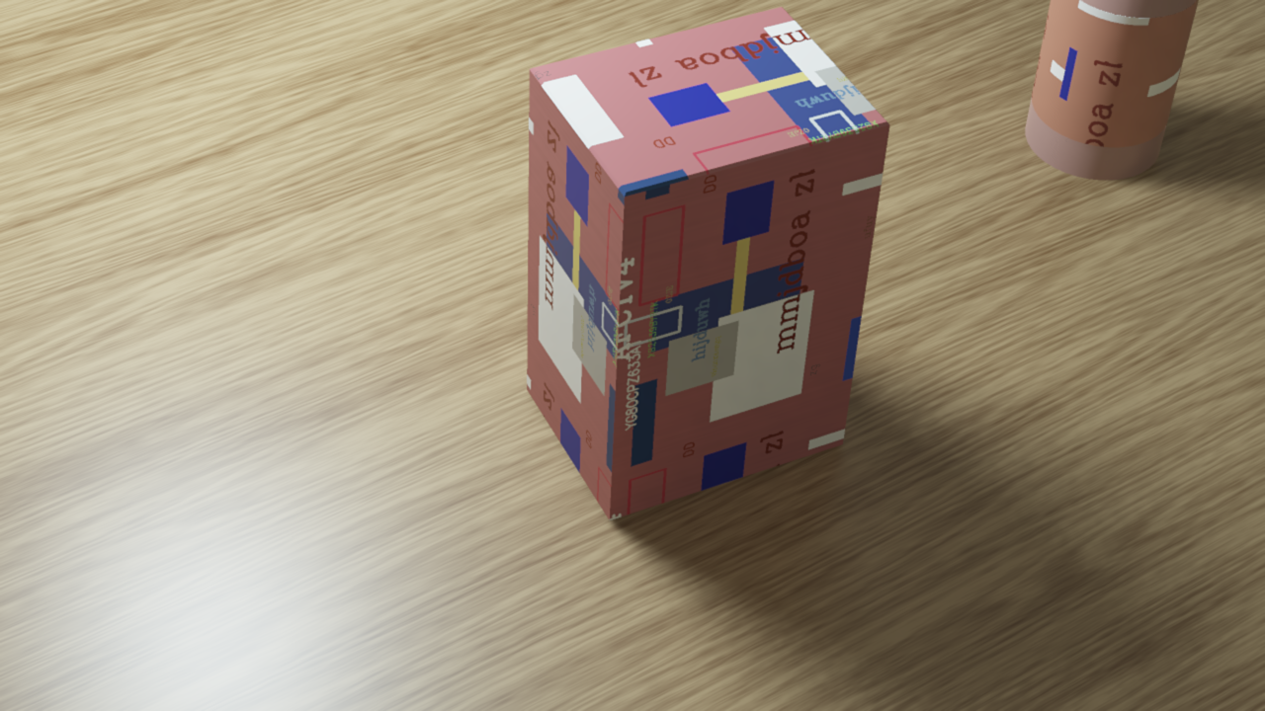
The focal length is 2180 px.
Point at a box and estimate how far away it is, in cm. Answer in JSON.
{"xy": [697, 255], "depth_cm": 59.5}
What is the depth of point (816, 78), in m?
0.61
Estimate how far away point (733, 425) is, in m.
0.65
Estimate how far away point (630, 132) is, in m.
0.59
